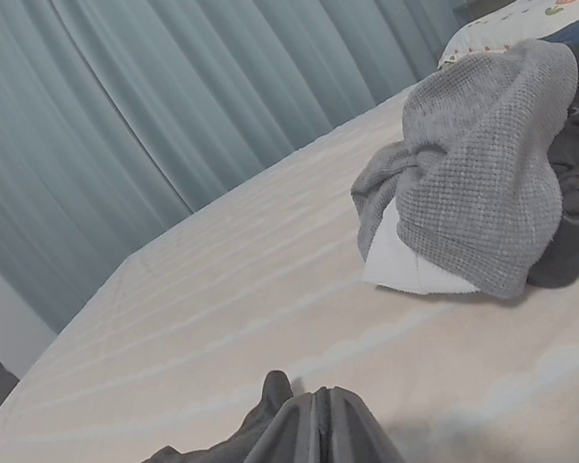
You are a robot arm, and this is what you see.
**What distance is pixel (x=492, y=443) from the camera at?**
The camera is 10.3 cm from pixel (x=492, y=443).

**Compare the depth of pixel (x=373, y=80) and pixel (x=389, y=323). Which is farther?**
Looks like pixel (x=373, y=80).

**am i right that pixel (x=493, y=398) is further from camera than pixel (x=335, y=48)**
no

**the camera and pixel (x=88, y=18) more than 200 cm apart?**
no

